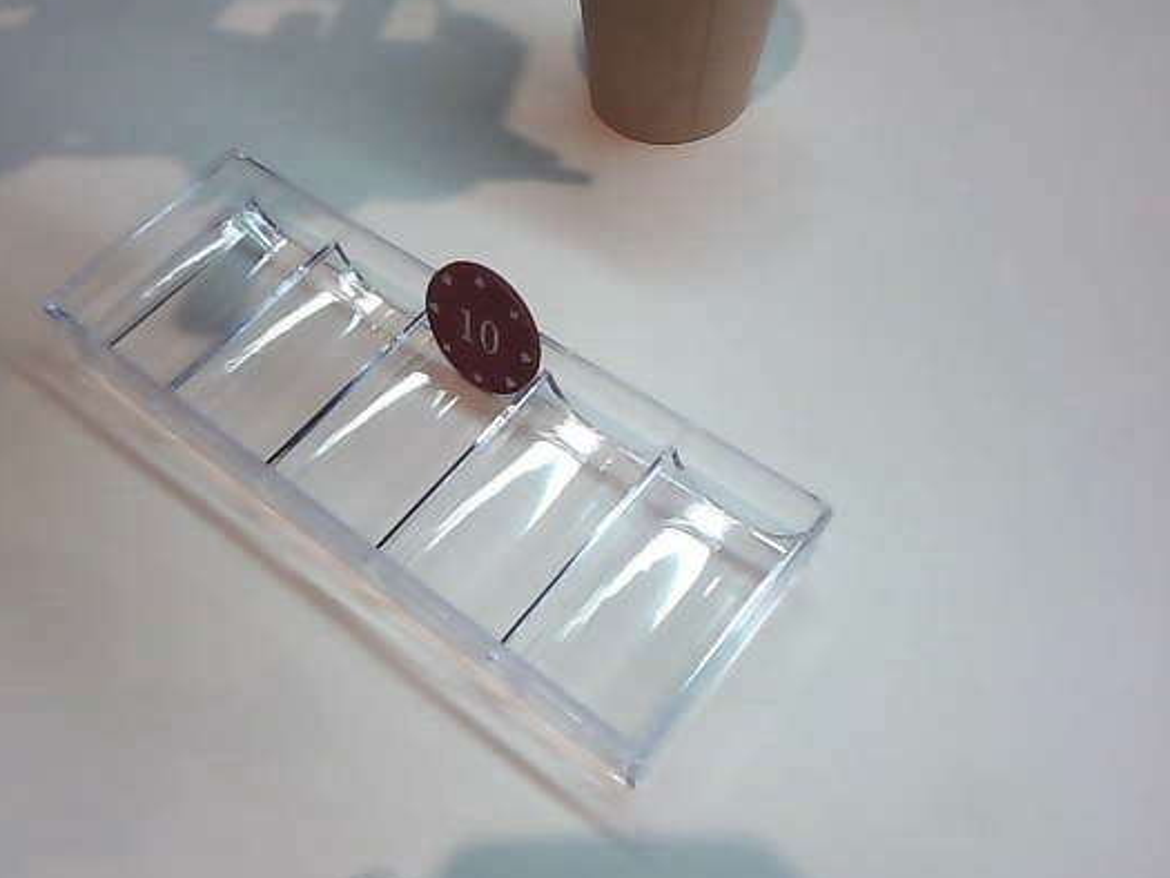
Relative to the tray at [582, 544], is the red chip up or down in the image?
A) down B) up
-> B
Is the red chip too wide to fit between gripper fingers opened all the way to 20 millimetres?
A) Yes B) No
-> A
